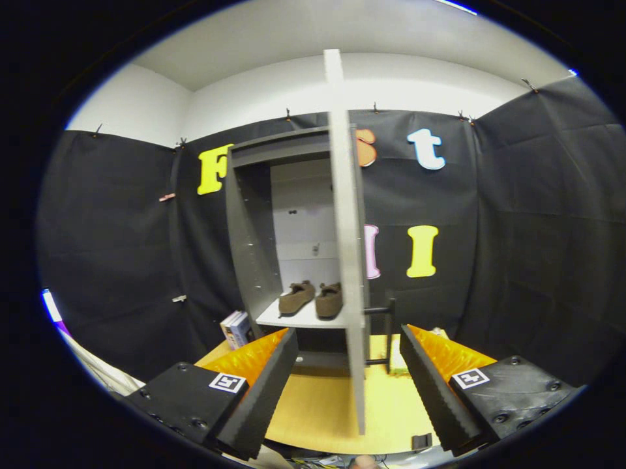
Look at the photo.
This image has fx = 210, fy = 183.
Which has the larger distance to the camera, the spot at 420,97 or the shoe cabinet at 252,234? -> I'd go with the spot at 420,97.
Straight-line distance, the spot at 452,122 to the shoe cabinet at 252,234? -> Roughly 114.7cm in a straight line.
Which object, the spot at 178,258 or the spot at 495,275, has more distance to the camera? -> The spot at 178,258, it's more distant.
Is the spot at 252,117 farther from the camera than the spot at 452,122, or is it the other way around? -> The spot at 252,117 is farther.
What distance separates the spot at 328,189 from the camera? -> 78.3cm or so.
